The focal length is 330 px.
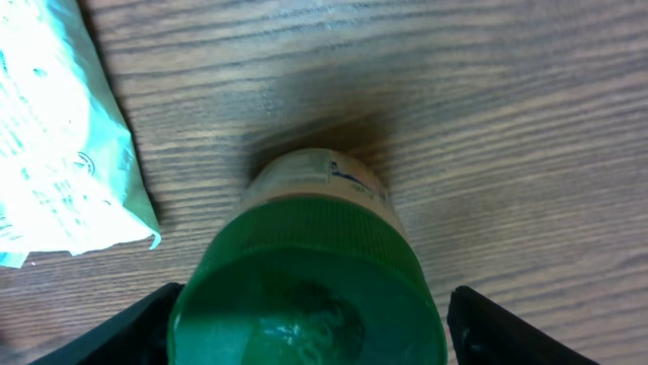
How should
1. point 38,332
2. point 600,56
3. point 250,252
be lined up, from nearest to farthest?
point 250,252 < point 600,56 < point 38,332

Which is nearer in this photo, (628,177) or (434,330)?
(434,330)

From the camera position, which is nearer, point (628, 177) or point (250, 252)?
point (250, 252)

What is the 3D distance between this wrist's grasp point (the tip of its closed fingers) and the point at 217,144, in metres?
0.085

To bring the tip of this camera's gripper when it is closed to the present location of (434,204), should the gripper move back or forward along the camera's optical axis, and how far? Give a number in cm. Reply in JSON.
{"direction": "forward", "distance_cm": 5.6}

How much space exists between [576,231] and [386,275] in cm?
13.7

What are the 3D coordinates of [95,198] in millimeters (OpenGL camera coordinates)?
(-92, -7, -133)

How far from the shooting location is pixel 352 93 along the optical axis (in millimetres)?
136

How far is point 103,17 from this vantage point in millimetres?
130

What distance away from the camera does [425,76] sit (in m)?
0.133

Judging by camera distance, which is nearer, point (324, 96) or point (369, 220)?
point (369, 220)

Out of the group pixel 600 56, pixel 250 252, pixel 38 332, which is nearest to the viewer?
pixel 250 252

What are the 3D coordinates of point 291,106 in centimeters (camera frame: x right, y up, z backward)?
(-1.3, 3.1, -13.9)

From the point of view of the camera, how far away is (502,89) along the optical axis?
13.4cm

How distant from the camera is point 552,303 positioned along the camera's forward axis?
0.165 meters

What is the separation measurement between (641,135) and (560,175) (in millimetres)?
35

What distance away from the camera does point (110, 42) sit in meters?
0.133

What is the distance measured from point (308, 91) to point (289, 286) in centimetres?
9.1

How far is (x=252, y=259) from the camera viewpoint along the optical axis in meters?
0.066

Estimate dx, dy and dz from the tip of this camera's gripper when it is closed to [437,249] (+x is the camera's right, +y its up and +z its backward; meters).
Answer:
(0.056, 0.002, -0.063)

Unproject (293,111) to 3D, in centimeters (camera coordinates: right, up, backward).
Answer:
(-1.2, 3.0, -13.9)

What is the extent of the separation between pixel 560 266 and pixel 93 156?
215mm

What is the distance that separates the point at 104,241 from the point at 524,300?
20.5 centimetres

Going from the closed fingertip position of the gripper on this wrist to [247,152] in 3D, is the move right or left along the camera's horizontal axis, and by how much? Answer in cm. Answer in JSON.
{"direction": "left", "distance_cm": 3.2}

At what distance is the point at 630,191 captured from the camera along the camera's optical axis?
14.6cm

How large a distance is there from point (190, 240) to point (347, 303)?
0.116m

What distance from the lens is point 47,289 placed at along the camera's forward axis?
17.3 centimetres
